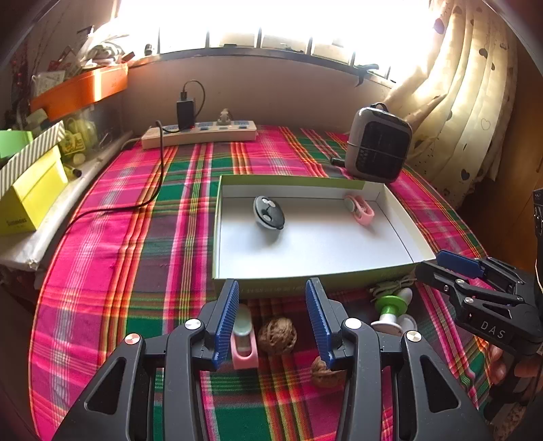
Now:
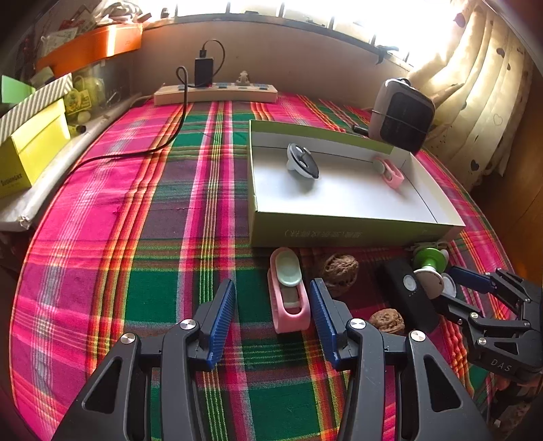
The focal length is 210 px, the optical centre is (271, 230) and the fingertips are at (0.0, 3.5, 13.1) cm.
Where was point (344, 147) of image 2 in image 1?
[314, 190]
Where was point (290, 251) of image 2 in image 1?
[244, 307]
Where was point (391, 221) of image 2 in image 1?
[348, 273]
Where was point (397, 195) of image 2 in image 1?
[367, 232]
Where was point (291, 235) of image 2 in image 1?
[247, 292]
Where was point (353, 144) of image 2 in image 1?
[323, 185]
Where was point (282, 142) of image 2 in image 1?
[252, 193]
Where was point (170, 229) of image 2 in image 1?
[155, 284]
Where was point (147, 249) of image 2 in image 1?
[139, 300]
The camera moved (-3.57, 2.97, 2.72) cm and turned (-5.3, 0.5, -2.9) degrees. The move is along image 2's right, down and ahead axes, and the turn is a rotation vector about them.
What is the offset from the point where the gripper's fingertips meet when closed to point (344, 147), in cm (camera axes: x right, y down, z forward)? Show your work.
Same point in image 1: (314, 190)
Lens distortion: too large to triangulate
Estimated depth ≈ 24.2 cm
Right of the camera ≈ 9.3 cm
Down from the camera ≈ -10.6 cm
From the fingertips = (right, down, depth) − fingertips = (9.3, -10.6, 24.2) − (0.0, 3.5, 13.1) = (9.3, -14.1, 11.1) cm
Between the fingers? no
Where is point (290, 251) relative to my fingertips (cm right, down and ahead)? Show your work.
Same point in image 1: (244, 307)
Lens distortion: small
Corrected for the turn = (244, 307) rotated by (5.3, -0.5, 2.9) degrees = (240, 284)
Shift in x = 240 − 290 = -50 px
Pixels from centre = 240 − 271 = -31 px
Depth = (focal length × move right − pixels from centre × move ahead) / shift = (210 × (-3.57) − (-31) × 2.72) / (-50) = (-749.7 − (-84.32)) / (-50) = -665.38 / (-50) = 13.3 cm
Right of the camera = (x − centre x) × depth / focal length = (290 − 271) × 13.3 / 210 = 1.2 cm
Down from the camera = (y − centre y) × depth / focal length = (251 − 230) × 13.3 / 210 = 1.3 cm
From the fingertips = (right, down, depth) − fingertips = (1.2, 1.3, 13.3) − (0.0, 3.5, 13.1) = (1.2, -2.2, 0.2) cm
Between the fingers? no
